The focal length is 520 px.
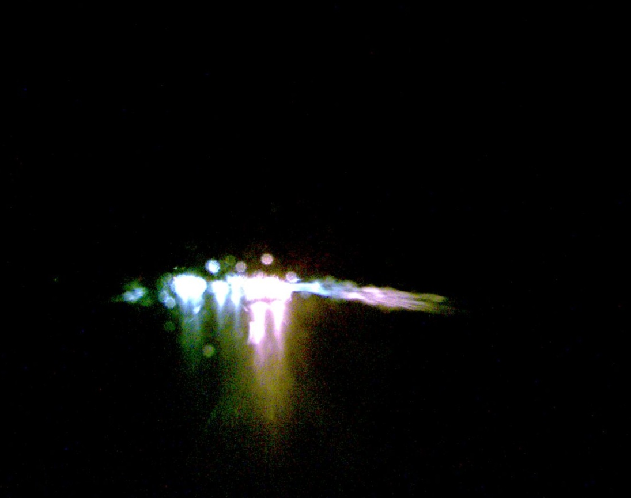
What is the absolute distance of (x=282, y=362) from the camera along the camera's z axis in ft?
32.9

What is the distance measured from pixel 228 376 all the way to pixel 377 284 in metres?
31.9

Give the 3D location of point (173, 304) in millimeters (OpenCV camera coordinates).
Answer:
(-9281, 3585, 33714)

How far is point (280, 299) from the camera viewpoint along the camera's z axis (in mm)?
34006

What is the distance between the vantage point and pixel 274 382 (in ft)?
26.6

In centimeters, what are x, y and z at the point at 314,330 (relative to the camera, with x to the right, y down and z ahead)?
(-2, 251, 1612)

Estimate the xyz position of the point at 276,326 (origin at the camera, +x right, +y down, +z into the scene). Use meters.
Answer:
(-1.25, 2.54, 16.97)

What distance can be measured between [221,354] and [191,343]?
7.87 ft

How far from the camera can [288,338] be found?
13.5 m

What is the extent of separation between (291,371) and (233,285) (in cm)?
4660

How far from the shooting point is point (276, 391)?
7585 mm

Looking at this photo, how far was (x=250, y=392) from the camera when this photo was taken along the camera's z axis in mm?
7527

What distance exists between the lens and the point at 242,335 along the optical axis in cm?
1505

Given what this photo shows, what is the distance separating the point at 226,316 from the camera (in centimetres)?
2217

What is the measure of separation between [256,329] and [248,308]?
32.9 ft

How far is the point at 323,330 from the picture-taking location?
51.8 feet

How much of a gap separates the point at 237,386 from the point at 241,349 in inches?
167

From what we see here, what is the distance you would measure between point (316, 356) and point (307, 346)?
1503mm
